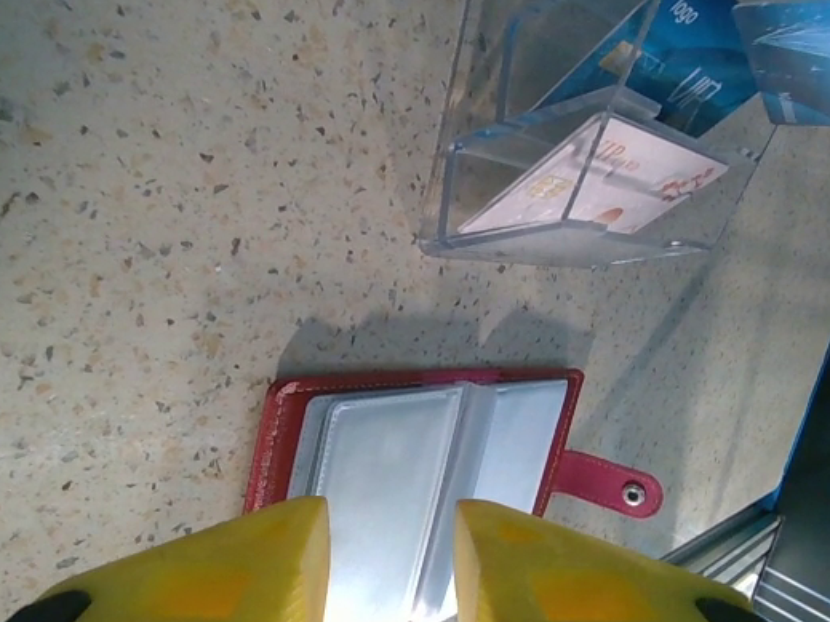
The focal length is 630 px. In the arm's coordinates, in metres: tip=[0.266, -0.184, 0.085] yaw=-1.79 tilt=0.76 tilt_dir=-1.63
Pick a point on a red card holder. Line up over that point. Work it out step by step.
Red card holder: at (590, 478)
Spot straight below the gripper: (173, 366)
Offset right in the image: about 0.177 m
Offset up in the image: about -0.111 m
Image right, in the arm's axes = (cos(yaw), sin(yaw)) = (cos(-1.79), sin(-1.79)) = (-0.217, -0.976)
Image up, in the arm's axes = (-sin(yaw), cos(yaw)) = (0.976, -0.217)
Move = offset right * image right + offset up * image up = 0.177 * (-0.217, -0.976) + (-0.111) * (0.976, -0.217) = (-0.147, -0.149) m
Goal = tip + move = (0.266, -0.184) + (-0.147, -0.149) = (0.119, -0.333) m
Length of the move = sqrt((-0.147)^2 + (-0.149)^2) = 0.209 m
Lined up already (within 0.02 m)? 0.209 >= 0.02, so no
